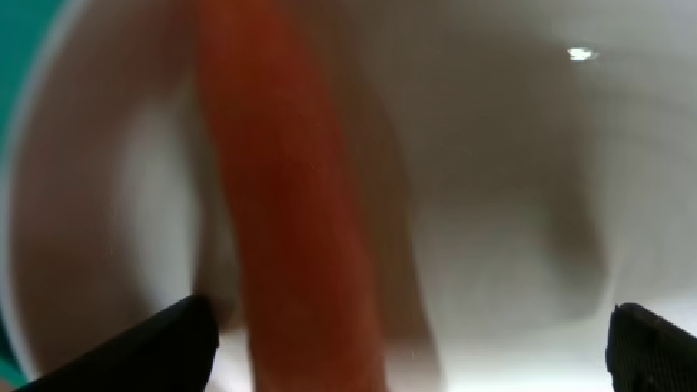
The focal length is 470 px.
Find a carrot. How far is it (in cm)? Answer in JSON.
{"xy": [264, 98], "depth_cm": 6.7}
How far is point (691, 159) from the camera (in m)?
0.089
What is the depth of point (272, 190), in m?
0.070
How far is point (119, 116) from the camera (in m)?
0.069
